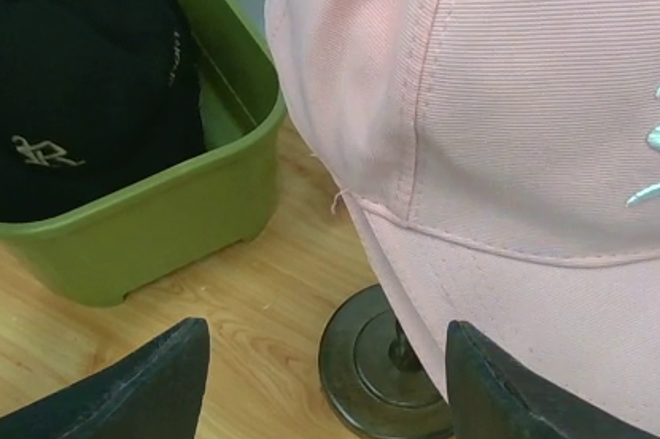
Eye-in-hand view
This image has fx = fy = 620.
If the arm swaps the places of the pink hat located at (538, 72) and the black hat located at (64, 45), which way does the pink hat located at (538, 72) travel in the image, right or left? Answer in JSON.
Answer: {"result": "left"}
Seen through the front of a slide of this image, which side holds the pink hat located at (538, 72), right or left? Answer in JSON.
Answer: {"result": "right"}
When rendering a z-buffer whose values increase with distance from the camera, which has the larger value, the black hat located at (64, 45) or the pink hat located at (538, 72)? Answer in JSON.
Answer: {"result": "the black hat"}
